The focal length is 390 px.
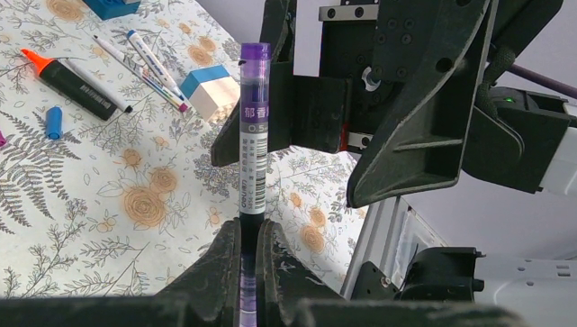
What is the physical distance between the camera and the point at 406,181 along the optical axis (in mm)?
202

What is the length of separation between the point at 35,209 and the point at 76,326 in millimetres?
324

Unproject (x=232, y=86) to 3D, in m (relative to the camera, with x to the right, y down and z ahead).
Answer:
(-0.075, -0.102, 0.516)

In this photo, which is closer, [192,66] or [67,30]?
[67,30]

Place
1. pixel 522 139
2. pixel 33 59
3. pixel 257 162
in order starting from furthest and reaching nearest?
pixel 33 59, pixel 522 139, pixel 257 162

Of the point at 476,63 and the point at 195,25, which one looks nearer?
the point at 476,63

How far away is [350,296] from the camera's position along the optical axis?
0.479m

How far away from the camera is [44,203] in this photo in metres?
0.301

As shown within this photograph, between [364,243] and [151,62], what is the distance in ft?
1.238

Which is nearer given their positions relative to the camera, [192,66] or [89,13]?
[89,13]

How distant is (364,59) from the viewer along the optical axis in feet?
0.835

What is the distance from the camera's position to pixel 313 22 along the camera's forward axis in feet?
2.039

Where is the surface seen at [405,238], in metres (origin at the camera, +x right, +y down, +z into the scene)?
(0.189, 0.122, 0.639)

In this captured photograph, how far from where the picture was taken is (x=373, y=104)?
0.844ft

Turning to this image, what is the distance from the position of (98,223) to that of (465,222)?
60.8 centimetres

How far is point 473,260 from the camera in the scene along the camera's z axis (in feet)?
1.236

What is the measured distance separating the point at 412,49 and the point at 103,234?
27.7 cm

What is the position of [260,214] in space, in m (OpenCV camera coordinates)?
(-0.010, 0.019, 0.138)

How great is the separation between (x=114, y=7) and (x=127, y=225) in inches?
11.48

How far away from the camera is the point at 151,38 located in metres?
0.515

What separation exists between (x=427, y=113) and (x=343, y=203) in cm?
39.0

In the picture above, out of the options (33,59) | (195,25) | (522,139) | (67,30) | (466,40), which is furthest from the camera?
(195,25)

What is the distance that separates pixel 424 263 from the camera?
0.393 meters
